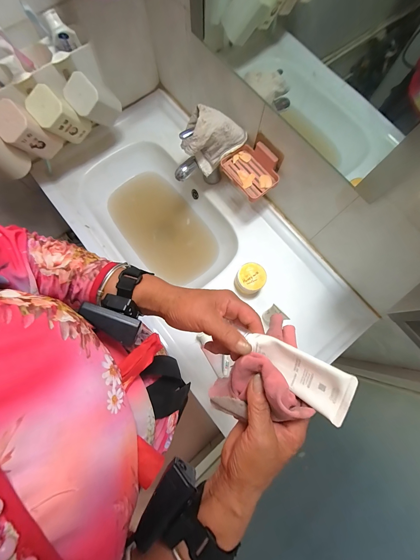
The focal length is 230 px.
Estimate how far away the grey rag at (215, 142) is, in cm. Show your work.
Endpoints: (215, 108), (179, 180)
Physical size: about 18.2 cm
Size in the image = sqrt((215 - 179)^2 + (180 - 108)^2) = 80 px
Depth = focal length * physical size / size in the image = 230 * 18.2 / 80 = 52.3 cm
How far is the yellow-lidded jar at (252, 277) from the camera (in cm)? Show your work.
Endpoints: (250, 262), (250, 295)
Physical size: about 8.4 cm
Size in the image = 295 - 262 = 33 px
Depth = focal length * physical size / size in the image = 230 * 8.4 / 33 = 58.5 cm
